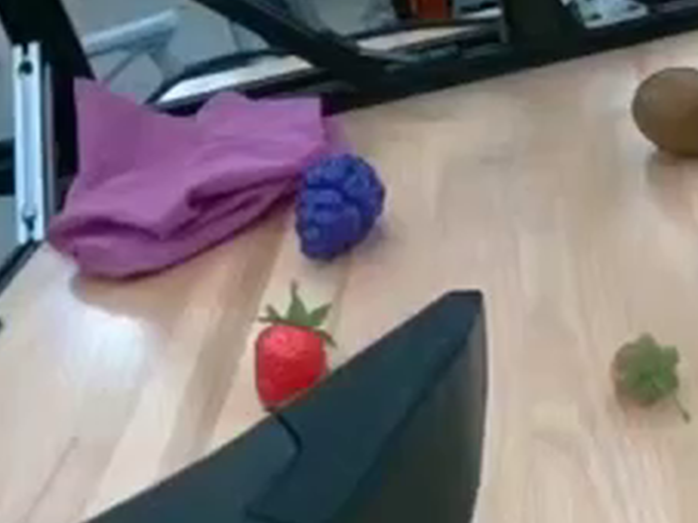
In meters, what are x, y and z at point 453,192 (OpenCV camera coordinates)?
(0.064, -0.042, 0.607)

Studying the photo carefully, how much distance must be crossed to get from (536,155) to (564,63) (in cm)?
16.3

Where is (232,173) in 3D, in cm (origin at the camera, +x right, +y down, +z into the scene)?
(-6.8, -5.4, 63.6)

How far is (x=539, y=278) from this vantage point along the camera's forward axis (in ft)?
1.597

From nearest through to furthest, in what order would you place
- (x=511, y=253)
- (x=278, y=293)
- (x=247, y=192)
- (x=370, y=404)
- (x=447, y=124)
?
(x=370, y=404), (x=511, y=253), (x=278, y=293), (x=247, y=192), (x=447, y=124)

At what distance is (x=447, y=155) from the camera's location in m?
0.657

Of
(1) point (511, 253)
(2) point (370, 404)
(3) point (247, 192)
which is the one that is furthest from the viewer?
(3) point (247, 192)

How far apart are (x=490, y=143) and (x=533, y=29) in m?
0.139

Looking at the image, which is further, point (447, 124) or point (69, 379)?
point (447, 124)

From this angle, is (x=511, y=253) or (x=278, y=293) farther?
(x=278, y=293)

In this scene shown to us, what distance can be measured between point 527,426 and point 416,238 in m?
0.191

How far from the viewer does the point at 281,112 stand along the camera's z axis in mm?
728

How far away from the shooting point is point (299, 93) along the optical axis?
79.9cm

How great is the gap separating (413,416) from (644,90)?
500 mm

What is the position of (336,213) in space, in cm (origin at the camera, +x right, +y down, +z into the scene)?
(-0.5, -2.7, 56.1)

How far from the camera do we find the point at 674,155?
552mm

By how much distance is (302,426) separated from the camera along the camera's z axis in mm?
76

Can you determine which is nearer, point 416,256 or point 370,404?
point 370,404

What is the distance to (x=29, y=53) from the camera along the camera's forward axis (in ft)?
2.568

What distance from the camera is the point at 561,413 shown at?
0.396 m

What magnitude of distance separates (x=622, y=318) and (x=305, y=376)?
0.144 metres

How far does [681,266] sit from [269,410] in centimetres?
19.9

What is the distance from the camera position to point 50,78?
0.784 meters
